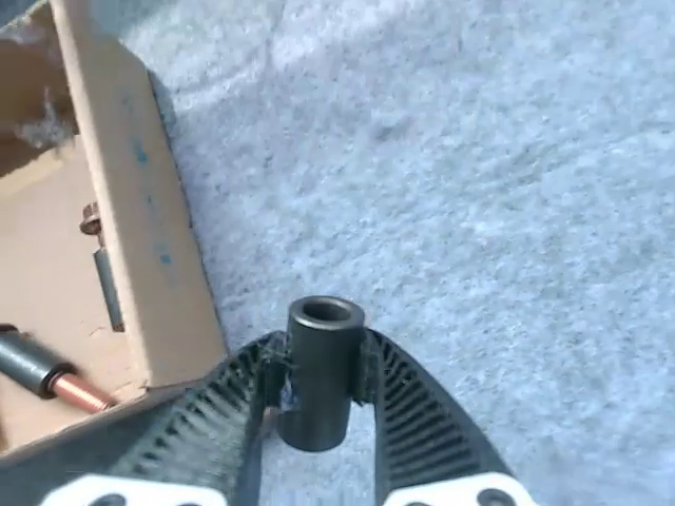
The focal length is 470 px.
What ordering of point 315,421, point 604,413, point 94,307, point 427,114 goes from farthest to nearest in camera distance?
point 94,307
point 427,114
point 604,413
point 315,421

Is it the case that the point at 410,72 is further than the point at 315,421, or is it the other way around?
the point at 410,72

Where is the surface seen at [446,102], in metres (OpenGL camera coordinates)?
(0.038, 0.059, -0.185)

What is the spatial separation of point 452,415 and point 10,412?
22.2 cm

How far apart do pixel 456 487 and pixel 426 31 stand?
171 millimetres

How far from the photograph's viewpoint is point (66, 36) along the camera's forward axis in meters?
0.172

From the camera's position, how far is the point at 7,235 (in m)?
0.233

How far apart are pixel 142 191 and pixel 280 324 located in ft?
0.239

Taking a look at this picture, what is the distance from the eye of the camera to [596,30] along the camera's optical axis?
17.4cm

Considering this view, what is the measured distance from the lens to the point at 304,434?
0.372 ft

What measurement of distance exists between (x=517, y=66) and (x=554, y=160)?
0.039m

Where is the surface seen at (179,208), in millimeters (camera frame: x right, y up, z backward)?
(-72, 19, -203)

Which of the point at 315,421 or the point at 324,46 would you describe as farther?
the point at 324,46

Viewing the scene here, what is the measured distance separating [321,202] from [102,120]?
3.33 inches

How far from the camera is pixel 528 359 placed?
16.7cm

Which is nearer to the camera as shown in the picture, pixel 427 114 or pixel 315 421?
pixel 315 421

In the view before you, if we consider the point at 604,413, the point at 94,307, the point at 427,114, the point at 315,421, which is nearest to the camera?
the point at 315,421

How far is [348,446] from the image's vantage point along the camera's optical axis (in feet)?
0.588

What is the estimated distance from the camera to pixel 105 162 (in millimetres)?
164

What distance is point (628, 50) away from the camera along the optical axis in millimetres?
170

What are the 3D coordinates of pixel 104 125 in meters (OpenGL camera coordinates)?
(-0.088, 0.046, -0.171)

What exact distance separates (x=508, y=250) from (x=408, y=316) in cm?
4.4

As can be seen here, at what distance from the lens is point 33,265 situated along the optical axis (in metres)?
0.226
